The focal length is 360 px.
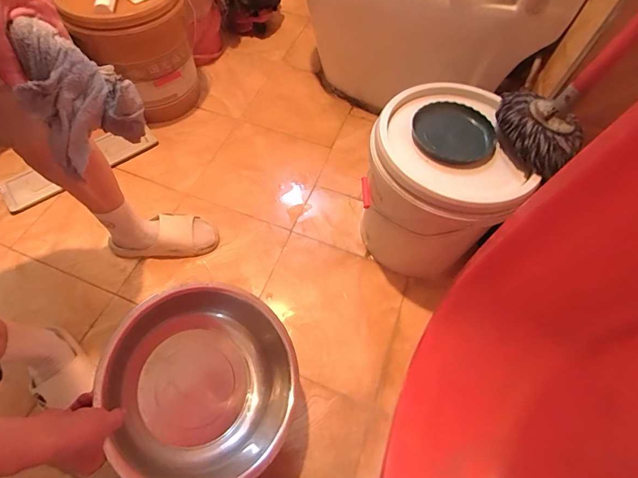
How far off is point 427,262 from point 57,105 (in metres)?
0.728

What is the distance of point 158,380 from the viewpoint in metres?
0.568

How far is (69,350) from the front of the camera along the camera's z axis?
2.410ft

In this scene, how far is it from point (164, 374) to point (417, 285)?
1.837ft

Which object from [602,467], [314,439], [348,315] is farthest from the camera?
[348,315]

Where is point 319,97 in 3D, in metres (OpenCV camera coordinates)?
(-0.001, -0.474, 1.186)

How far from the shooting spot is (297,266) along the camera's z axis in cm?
87.8

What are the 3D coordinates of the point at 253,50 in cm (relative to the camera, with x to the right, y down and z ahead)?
(-24.9, -71.5, 132.0)

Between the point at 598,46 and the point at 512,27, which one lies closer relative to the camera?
the point at 598,46

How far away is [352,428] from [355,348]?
0.150 meters

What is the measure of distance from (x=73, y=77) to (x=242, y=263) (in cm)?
60.5

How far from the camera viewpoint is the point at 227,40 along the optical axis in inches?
50.61

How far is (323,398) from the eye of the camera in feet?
2.422

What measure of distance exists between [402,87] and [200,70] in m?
0.709

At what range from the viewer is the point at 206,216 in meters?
0.927

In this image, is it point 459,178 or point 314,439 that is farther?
point 314,439

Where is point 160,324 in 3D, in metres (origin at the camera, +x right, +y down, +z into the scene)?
(-0.263, 0.140, 0.597)

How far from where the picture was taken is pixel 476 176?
0.613 m

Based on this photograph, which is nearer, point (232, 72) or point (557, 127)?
point (557, 127)

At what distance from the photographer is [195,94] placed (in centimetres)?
114.2

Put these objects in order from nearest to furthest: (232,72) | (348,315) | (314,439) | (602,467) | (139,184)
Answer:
(602,467)
(314,439)
(348,315)
(139,184)
(232,72)

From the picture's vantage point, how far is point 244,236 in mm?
918

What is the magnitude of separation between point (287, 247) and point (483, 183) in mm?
475
